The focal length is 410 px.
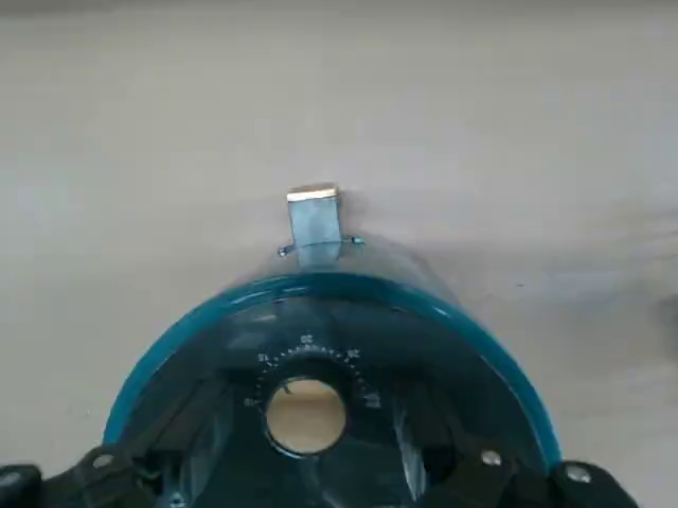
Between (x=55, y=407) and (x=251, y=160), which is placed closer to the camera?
(x=251, y=160)

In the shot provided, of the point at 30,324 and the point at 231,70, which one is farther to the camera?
the point at 30,324

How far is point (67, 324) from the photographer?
453mm

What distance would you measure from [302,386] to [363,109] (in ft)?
1.089

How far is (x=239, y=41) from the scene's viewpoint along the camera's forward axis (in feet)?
1.361

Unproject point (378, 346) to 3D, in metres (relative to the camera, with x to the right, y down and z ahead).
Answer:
(0.015, 0.036, 0.168)

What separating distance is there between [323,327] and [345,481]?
0.225ft

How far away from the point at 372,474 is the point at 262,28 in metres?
0.415

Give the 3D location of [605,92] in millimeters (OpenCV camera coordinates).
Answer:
(261, -165, 402)

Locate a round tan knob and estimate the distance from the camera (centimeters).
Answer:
(304, 415), 15.3 centimeters

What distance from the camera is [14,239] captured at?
1.463 feet

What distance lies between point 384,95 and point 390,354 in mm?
320

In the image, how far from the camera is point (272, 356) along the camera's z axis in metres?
0.170

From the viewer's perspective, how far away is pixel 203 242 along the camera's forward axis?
0.436m

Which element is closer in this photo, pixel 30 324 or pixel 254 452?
pixel 254 452

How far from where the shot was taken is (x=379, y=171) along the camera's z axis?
42.0 cm

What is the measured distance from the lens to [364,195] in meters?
0.423

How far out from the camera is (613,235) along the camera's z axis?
0.415m
